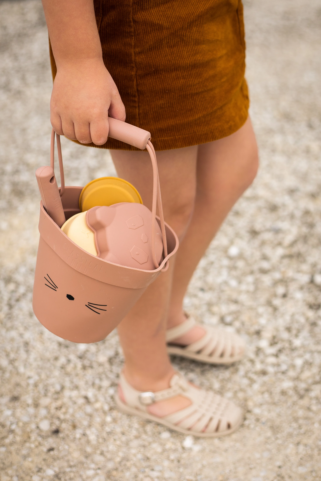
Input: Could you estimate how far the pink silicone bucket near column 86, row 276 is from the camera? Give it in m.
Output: 0.594 m
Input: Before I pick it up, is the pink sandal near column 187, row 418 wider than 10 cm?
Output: no
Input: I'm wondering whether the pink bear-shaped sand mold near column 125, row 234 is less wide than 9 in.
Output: yes
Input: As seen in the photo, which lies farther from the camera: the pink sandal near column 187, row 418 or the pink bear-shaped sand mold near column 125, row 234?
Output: the pink sandal
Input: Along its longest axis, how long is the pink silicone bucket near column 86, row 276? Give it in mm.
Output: 228 mm
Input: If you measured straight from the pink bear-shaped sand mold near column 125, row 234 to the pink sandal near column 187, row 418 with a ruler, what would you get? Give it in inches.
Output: 14.6 in
